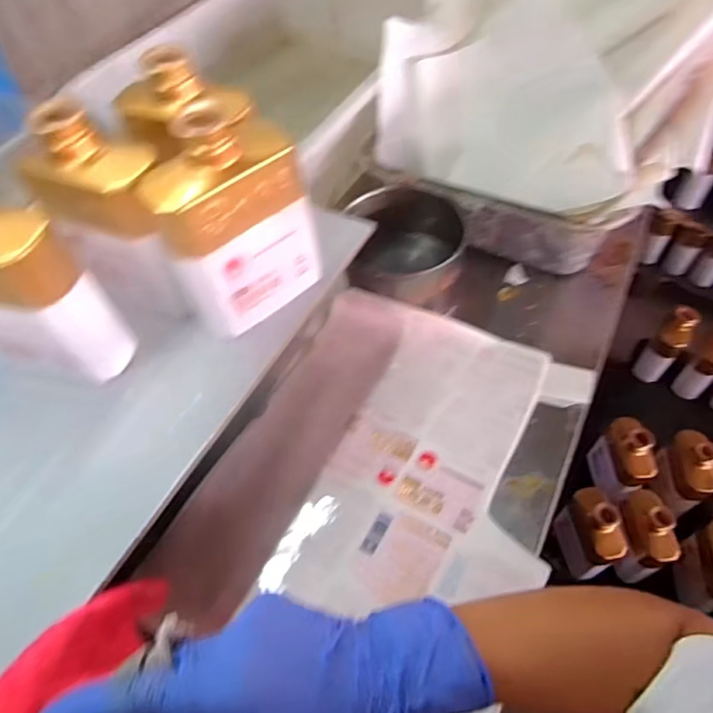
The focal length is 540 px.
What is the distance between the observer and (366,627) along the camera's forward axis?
0.892ft

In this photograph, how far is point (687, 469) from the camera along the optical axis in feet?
2.843

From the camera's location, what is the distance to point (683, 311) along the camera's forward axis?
1.006m

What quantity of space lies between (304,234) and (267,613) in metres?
0.289

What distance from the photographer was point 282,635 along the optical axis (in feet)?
0.812

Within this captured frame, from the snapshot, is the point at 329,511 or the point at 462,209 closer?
the point at 329,511

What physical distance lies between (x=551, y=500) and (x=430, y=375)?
16.5 centimetres

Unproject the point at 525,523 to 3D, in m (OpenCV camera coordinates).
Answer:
(0.145, 0.143, 0.458)

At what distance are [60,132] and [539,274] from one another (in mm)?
481

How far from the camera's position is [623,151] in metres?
0.525

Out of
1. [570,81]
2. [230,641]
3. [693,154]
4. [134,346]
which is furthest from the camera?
[570,81]

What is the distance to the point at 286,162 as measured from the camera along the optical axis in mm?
393

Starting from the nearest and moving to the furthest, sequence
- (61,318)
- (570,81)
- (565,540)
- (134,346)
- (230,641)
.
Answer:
(230,641) → (61,318) → (134,346) → (570,81) → (565,540)

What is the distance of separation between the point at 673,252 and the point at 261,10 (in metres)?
1.016

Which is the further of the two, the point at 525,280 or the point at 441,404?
the point at 525,280

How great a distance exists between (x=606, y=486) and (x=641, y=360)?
0.312 m

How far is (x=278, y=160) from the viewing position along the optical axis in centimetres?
38.6

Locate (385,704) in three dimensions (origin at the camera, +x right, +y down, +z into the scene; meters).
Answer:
(0.014, 0.158, 0.243)

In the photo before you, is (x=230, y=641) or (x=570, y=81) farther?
(x=570, y=81)

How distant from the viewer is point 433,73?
2.291ft

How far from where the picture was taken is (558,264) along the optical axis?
592 millimetres

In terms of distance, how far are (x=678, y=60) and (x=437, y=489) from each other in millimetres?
491

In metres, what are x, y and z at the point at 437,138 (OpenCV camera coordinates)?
(0.103, -0.274, 0.687)
